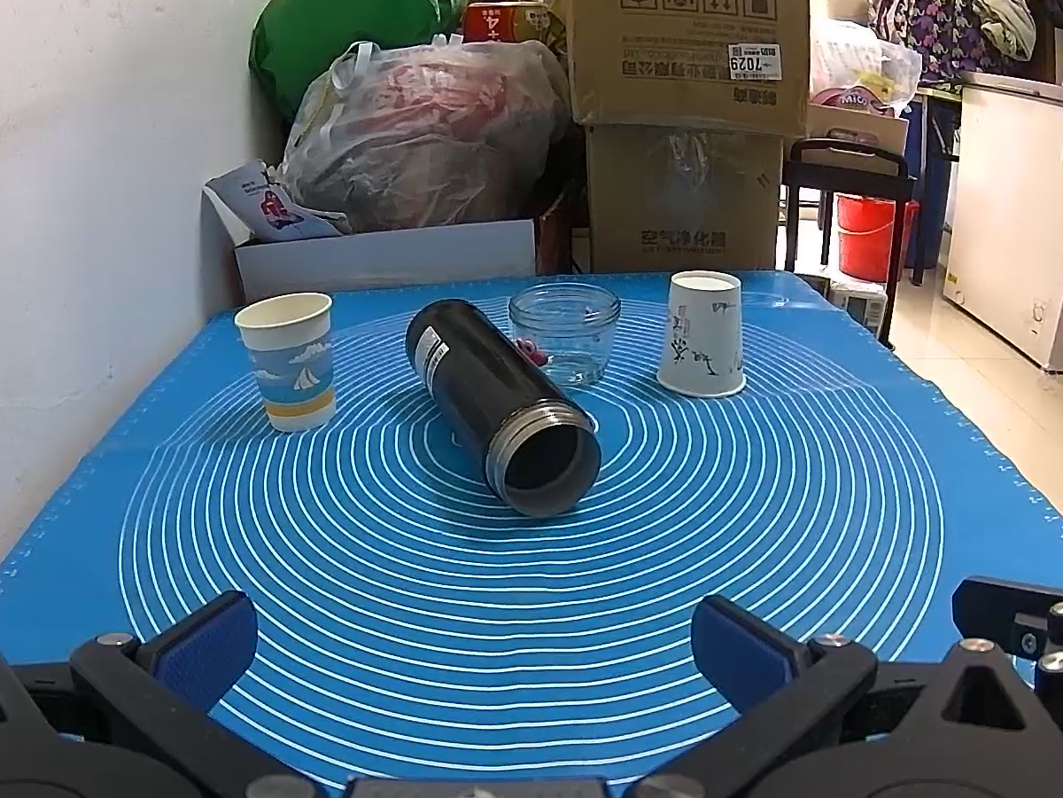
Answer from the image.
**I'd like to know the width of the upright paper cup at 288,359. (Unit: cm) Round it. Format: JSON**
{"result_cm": 6}

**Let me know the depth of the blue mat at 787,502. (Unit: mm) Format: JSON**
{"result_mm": 350}

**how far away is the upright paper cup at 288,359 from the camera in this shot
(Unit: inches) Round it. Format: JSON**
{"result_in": 17}

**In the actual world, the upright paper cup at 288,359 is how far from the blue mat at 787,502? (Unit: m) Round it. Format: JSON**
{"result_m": 0.33}

